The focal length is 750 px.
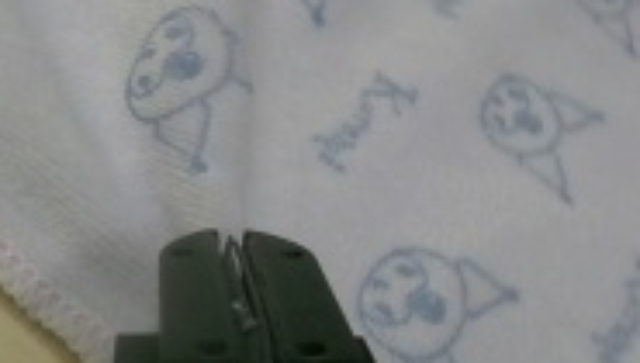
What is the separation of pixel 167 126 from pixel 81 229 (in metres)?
0.026

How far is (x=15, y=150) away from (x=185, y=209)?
0.084ft

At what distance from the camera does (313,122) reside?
0.140m

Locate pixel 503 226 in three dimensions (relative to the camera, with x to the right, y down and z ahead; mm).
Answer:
(32, 9, 147)

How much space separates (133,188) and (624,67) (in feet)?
0.450

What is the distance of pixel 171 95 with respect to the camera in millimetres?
120

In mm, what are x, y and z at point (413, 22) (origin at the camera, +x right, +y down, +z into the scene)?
(19, -35, 176)

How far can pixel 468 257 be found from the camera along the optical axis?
0.137 m

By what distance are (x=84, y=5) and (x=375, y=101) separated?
0.059 metres

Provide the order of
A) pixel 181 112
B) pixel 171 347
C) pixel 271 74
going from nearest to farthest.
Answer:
pixel 171 347
pixel 181 112
pixel 271 74

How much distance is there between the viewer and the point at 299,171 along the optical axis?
13.0cm

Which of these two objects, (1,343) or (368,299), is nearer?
(1,343)

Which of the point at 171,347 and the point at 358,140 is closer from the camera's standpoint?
the point at 171,347

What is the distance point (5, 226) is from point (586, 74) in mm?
144

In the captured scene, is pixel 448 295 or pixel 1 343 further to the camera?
pixel 448 295

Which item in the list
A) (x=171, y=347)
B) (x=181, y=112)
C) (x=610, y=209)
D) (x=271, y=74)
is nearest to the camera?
(x=171, y=347)

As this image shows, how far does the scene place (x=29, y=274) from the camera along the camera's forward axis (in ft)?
0.289

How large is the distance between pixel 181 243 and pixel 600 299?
3.37 inches

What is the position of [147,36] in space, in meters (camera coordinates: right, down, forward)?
(-0.030, -0.025, 0.127)

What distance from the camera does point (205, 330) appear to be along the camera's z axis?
7.8 cm

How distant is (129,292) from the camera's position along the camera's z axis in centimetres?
9.4

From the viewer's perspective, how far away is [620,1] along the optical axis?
0.697 feet

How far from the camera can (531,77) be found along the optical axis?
182 millimetres
